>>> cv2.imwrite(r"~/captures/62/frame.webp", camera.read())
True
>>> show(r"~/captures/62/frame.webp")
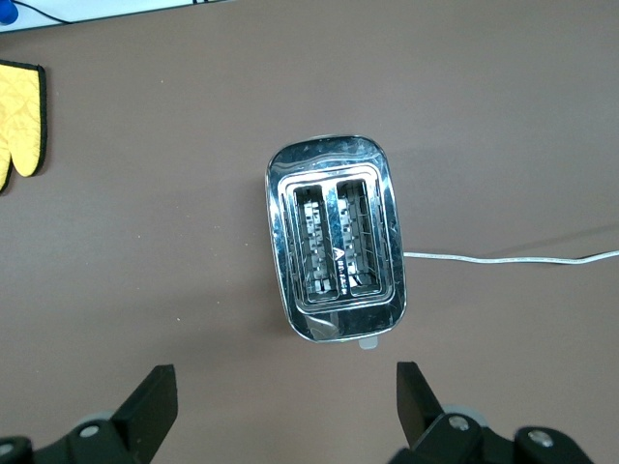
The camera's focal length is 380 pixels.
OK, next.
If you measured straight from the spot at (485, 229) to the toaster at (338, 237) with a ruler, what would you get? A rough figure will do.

319 millimeters.

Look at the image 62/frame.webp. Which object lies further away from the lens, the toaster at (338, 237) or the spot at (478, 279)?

The spot at (478, 279).

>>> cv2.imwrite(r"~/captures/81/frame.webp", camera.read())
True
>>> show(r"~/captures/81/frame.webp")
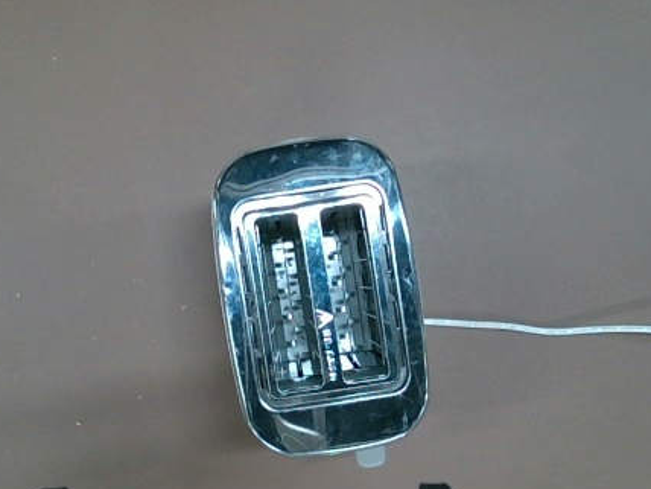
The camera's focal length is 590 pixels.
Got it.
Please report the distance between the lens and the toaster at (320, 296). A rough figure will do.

460 millimeters.

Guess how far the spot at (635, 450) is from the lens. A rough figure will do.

655 millimeters.

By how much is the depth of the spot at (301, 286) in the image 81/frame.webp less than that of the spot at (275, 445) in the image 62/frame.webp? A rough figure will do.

152 millimeters.

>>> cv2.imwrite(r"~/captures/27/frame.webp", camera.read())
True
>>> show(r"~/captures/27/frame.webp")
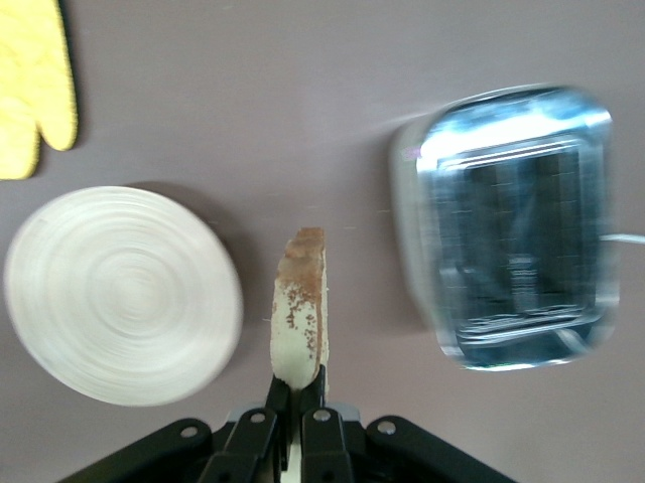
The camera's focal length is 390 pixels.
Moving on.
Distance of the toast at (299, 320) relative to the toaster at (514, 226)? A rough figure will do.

271 millimeters.

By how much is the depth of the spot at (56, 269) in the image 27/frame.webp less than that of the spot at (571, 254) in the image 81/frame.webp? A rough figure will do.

148 millimeters.

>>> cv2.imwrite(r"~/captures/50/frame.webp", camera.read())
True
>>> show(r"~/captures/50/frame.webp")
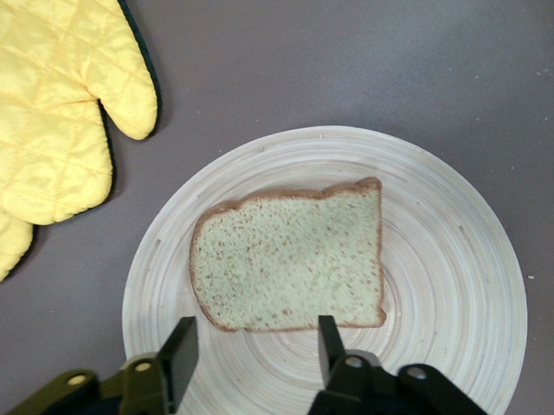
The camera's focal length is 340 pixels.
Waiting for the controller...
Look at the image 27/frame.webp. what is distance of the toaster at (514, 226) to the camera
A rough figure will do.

342 millimeters.

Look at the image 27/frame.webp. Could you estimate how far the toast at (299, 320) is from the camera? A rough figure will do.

140 millimeters.

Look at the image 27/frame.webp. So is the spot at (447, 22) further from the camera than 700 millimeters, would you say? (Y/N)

N.

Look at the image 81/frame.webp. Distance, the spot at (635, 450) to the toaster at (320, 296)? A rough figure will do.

438 millimeters.

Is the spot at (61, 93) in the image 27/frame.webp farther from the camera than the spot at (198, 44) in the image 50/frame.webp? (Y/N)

Y.

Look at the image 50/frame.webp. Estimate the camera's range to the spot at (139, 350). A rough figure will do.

266 millimeters.

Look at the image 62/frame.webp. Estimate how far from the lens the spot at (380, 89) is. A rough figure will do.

625 millimeters.

